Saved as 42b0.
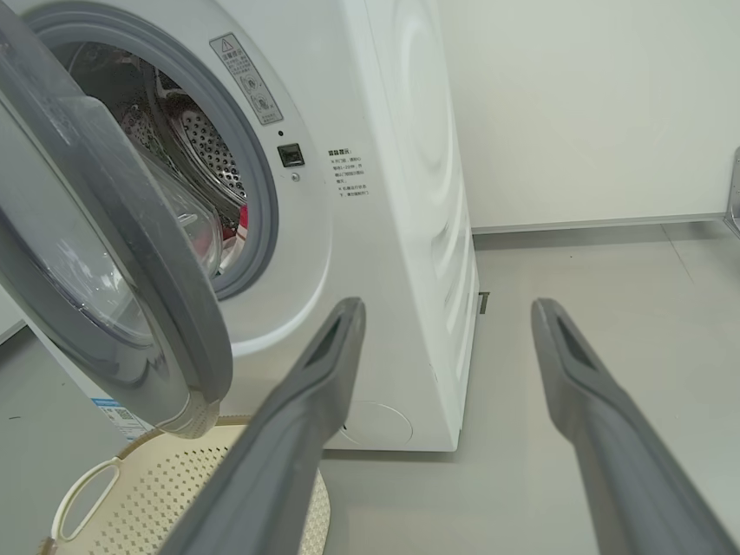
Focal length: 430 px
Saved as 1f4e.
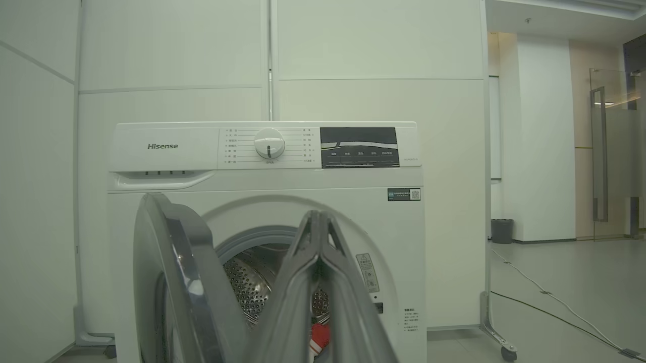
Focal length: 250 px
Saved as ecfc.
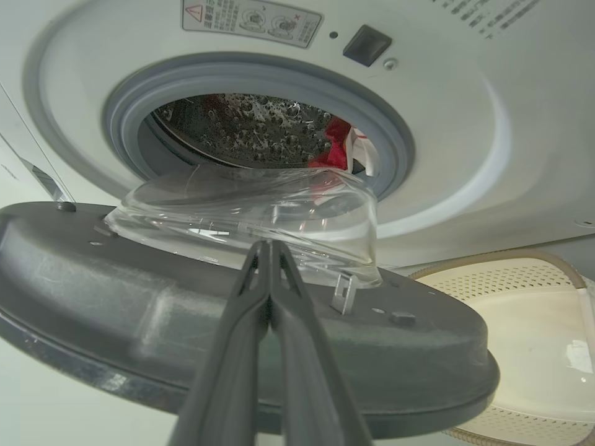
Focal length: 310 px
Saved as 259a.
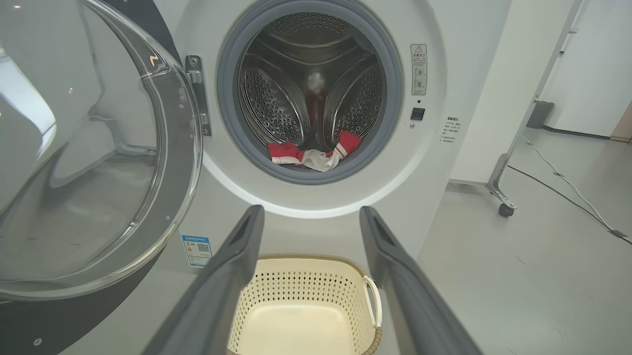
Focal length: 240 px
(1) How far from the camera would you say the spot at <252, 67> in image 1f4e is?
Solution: I'd estimate 106.4cm.
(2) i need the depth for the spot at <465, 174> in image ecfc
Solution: It's roughly 30.4cm from the lens.
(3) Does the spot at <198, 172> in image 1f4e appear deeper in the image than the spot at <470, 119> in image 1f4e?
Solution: no
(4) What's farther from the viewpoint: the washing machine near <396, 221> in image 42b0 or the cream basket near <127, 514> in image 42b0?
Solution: The cream basket, by depth.
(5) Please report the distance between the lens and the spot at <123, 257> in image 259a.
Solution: Depth: 24.1cm.
